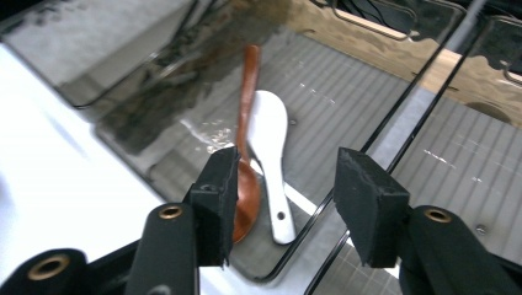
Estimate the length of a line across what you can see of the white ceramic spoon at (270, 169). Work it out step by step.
True span ≈ 13.1 cm
Edges: (265, 91), (275, 240)
Span in pixels = √((275 - 265)² + (240 - 91)²) = 149 px
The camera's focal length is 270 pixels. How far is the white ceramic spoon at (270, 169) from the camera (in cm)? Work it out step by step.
Depth = focal length × true span / span in pixels = 270 × 13.1 / 149 = 23.7 cm
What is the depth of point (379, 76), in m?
0.28
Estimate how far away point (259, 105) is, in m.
0.24
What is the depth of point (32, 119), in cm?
29.3
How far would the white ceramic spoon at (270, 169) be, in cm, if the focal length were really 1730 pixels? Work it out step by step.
Depth = focal length × true span / span in pixels = 1730 × 13.1 / 149 = 152.1 cm
